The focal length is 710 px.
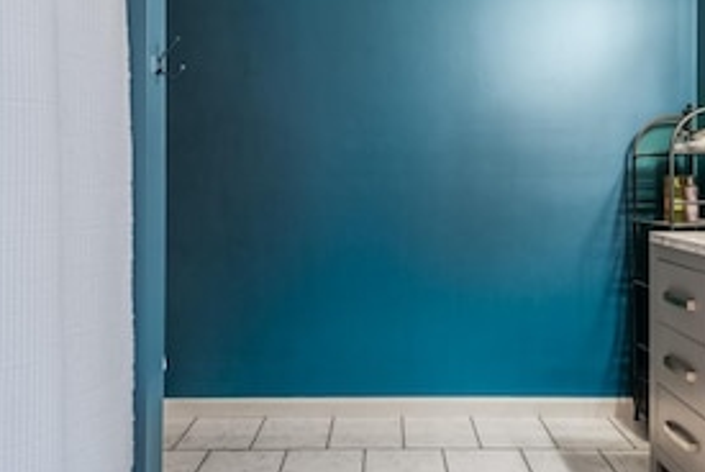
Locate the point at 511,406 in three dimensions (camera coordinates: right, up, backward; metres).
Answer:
(0.68, -0.71, -3.08)

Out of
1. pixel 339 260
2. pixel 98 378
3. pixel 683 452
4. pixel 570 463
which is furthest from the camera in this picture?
pixel 339 260

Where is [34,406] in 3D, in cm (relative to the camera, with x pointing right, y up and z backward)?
(-54, -28, -128)

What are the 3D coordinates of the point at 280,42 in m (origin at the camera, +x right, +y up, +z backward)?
(-0.31, 0.84, -3.02)

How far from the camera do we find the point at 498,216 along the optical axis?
3042 millimetres

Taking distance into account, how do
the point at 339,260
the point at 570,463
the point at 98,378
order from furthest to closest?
the point at 339,260, the point at 570,463, the point at 98,378

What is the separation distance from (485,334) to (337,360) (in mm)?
647

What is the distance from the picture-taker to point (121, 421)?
5.52 ft

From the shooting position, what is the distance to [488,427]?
2.99 meters

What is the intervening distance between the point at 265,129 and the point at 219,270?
0.64 metres

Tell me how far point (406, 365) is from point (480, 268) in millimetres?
525

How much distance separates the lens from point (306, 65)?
3027 mm

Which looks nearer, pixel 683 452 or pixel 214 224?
pixel 683 452

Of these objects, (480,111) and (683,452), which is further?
(480,111)

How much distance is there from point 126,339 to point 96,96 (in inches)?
22.5

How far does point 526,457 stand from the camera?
8.75 ft

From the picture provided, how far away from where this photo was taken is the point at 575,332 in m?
3.05

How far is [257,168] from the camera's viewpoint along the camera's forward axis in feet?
10.1

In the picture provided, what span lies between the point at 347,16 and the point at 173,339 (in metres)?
1.58

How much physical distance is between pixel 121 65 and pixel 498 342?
2030mm

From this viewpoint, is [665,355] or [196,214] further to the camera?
[196,214]

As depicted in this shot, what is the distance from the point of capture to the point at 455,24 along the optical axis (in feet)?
9.74

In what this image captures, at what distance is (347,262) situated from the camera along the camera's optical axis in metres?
3.10
